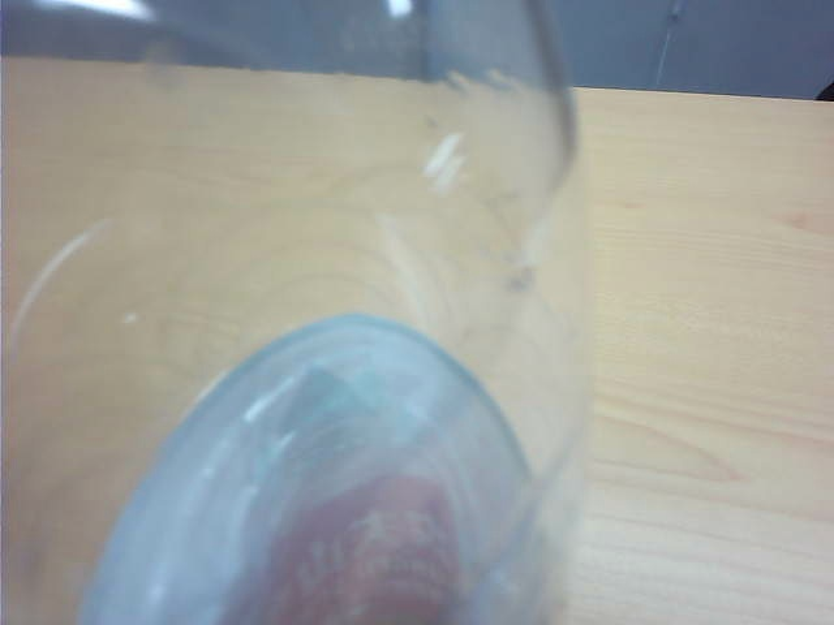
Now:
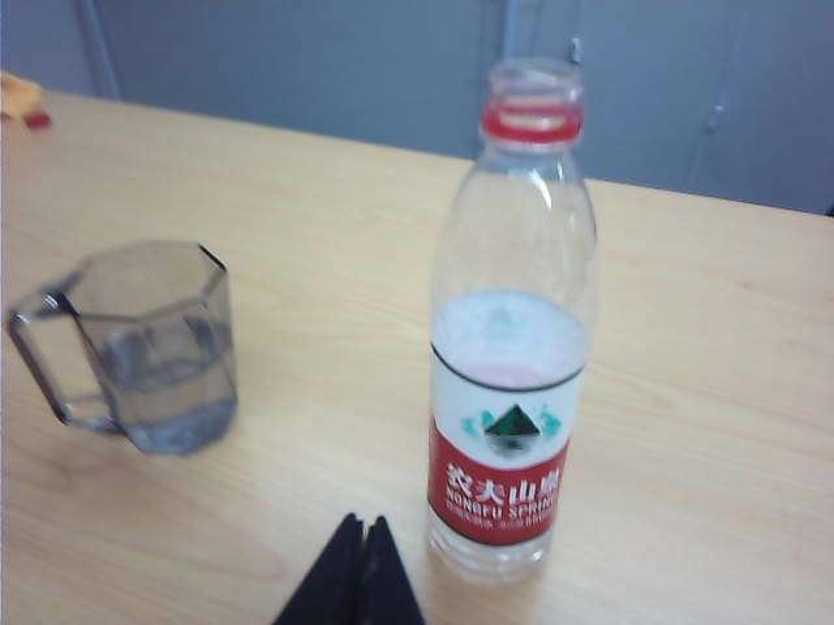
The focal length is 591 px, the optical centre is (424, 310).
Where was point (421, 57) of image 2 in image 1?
out of view
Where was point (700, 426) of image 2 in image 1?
[787, 513]
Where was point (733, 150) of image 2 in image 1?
[700, 39]
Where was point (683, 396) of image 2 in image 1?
[745, 448]
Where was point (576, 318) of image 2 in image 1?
moved
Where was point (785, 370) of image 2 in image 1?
out of view
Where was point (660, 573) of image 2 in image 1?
out of view
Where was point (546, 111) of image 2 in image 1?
out of view
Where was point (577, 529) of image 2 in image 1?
out of view
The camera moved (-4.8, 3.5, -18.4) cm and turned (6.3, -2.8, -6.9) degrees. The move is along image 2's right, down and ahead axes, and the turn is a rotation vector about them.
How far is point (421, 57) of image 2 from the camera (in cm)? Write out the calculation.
Same point in image 1: out of view, so can't triangulate
Depth by eye ≈ 184.0 cm
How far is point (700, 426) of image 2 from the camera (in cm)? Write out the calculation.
Same point in image 1: (787, 513)
Lens distortion: small
Corrected for the turn = (787, 513) rotated by (-6.3, 2.8, 6.9) degrees = (814, 645)
Parallax in y = 645 − 426 = 219 px
Pixels from centre = 645 − 310 = 335 px
Depth = (focal length × move down − pixels from centre × move ahead) / parallax = (591 × 3.5 − 335 × (-18.4)) / 219 = (2068.5 − (-6164)) / 219 = 8232.5 / 219 = 37.6 cm
